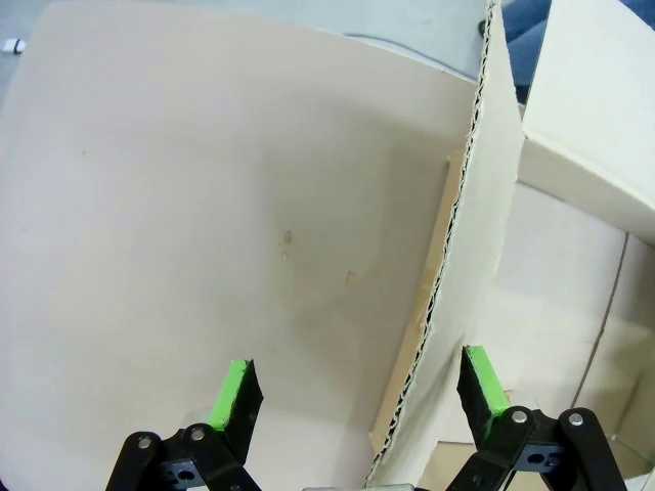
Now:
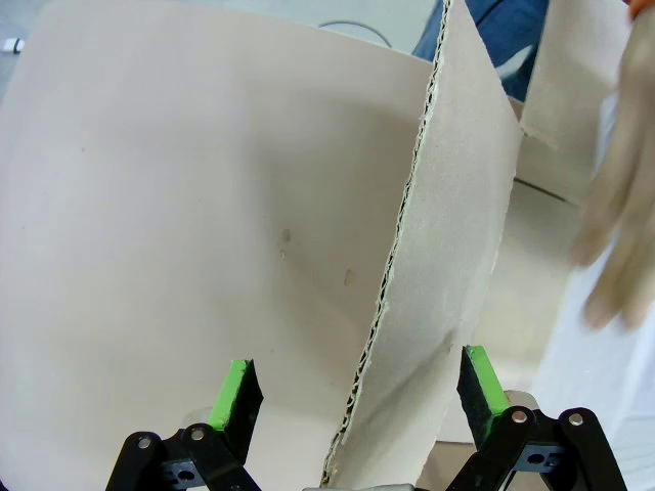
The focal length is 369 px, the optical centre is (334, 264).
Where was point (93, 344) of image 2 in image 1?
[93, 343]
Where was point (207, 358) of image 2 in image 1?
[207, 359]
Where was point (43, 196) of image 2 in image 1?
[44, 196]
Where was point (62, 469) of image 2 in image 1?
[61, 468]
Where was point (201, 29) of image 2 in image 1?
[203, 30]
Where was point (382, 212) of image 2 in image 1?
[382, 214]
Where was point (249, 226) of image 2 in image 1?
[250, 228]
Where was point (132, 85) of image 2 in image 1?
[134, 85]
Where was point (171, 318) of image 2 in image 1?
[171, 319]
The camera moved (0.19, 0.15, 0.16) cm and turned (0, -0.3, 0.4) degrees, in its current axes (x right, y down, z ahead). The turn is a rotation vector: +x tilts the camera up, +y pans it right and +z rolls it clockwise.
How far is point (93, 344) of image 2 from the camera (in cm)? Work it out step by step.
Same point in image 1: (93, 343)
Lens distortion: too large to triangulate
Depth by eye ≈ 27.0 cm
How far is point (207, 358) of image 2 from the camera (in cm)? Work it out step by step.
Same point in image 1: (207, 359)
Lens distortion: too large to triangulate
Depth by eye ≈ 28.3 cm
